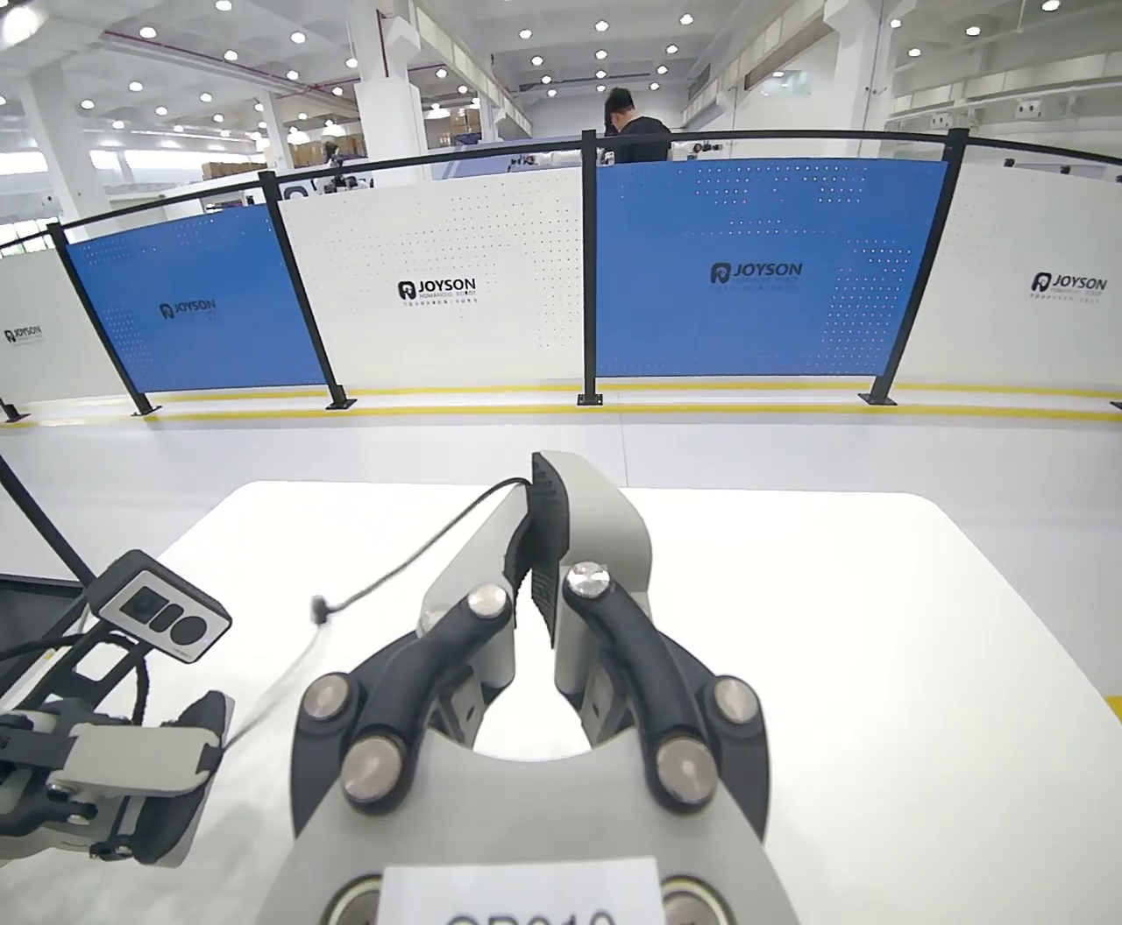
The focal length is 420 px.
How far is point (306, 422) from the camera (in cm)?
231.3
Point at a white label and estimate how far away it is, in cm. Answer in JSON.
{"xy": [578, 891], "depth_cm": 4.8}
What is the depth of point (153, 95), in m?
3.303
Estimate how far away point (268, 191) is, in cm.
182.2
